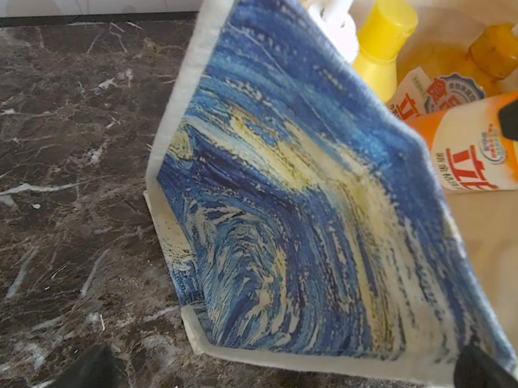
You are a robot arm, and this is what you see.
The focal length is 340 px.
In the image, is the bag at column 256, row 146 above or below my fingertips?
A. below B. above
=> B
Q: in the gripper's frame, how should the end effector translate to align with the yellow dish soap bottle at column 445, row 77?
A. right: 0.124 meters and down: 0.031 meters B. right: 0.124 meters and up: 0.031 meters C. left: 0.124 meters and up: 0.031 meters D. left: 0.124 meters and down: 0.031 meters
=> B
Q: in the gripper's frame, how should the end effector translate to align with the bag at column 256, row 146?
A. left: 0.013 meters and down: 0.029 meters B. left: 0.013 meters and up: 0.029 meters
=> B
